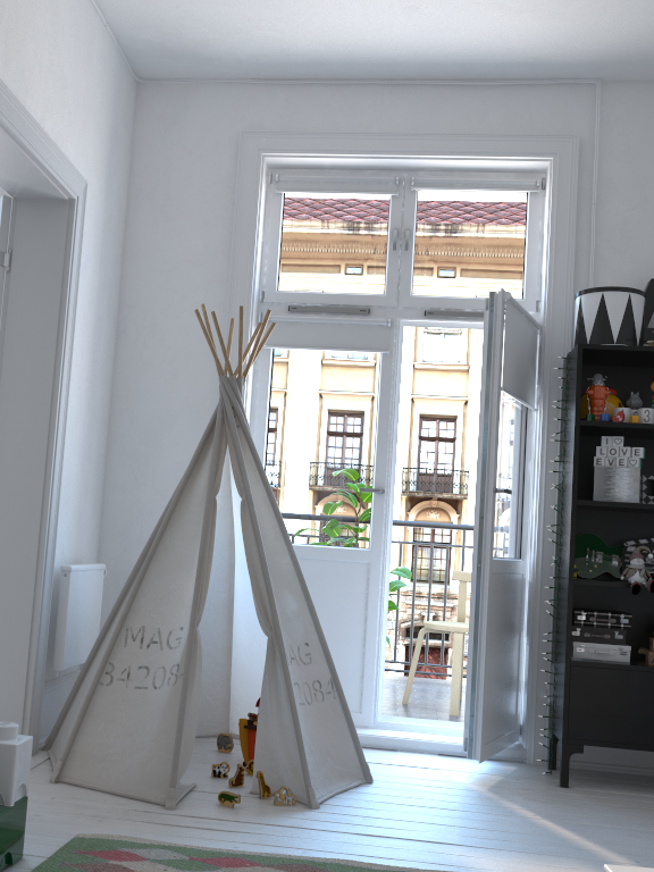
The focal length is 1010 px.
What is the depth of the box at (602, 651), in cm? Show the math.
Edges: (572, 650), (630, 654)
Real size ≈ 22.6 cm
Apparent size = sqrt((630 - 572)^2 + (654 - 650)^2) = 58 px
Depth = focal length * real size / apparent size = 1010 * 22.6 / 58 = 393.6 cm
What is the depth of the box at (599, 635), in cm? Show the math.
Edges: (571, 633), (625, 636)
Real size ≈ 21.6 cm
Apparent size = sqrt((625 - 571)^2 + (636 - 633)^2) = 54 px
Depth = focal length * real size / apparent size = 1010 * 21.6 / 54 = 404.0 cm
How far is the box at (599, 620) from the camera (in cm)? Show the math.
Edges: (572, 616), (630, 621)
Real size ≈ 22.8 cm
Apparent size = sqrt((630 - 572)^2 + (621 - 616)^2) = 58 px
Depth = focal length * real size / apparent size = 1010 * 22.8 / 58 = 397.0 cm
